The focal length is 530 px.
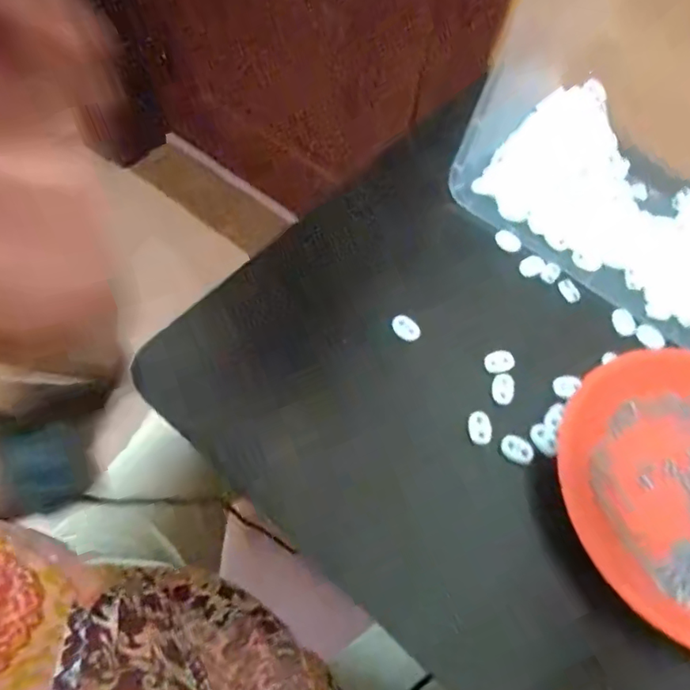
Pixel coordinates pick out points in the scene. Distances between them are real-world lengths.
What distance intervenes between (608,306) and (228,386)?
32.5 cm

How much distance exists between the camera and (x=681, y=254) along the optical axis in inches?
17.83

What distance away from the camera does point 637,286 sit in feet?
1.430

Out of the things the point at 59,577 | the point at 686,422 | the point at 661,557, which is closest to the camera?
the point at 59,577

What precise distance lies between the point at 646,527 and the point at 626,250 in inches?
9.02

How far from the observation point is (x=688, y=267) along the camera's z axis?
446mm

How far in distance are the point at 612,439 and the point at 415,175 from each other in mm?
259

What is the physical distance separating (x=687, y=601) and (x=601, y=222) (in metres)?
0.300

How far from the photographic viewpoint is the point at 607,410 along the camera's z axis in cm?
38.2

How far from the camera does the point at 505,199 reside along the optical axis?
0.471 meters

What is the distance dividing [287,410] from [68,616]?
0.891ft

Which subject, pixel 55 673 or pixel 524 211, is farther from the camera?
pixel 524 211

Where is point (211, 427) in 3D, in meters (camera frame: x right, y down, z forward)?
(-0.116, 0.072, 0.460)

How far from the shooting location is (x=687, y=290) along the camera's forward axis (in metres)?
0.434

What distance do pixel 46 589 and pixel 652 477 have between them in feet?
1.224

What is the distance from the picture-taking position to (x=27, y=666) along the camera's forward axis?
7.91 inches

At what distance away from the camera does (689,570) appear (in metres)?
0.336

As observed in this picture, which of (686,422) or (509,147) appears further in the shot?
(509,147)

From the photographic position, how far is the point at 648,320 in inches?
16.71

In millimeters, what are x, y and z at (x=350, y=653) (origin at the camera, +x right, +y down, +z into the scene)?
(5, 276, 472)

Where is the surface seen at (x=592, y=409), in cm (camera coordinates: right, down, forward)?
(17.7, 4.6, 37.8)

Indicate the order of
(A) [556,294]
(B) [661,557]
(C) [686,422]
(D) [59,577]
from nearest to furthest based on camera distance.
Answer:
1. (D) [59,577]
2. (B) [661,557]
3. (C) [686,422]
4. (A) [556,294]

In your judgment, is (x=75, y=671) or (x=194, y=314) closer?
(x=75, y=671)
